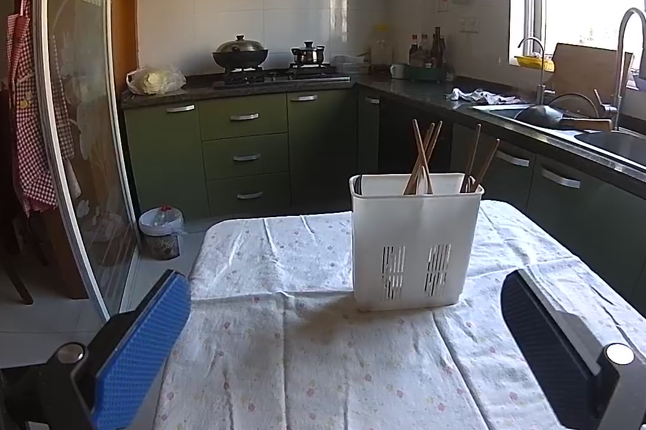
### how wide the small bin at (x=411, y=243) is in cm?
Just about 13.8 centimetres.

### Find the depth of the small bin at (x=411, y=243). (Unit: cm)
About 40.8 centimetres.

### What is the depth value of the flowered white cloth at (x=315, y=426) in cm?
Somewhere near 28.5 centimetres.

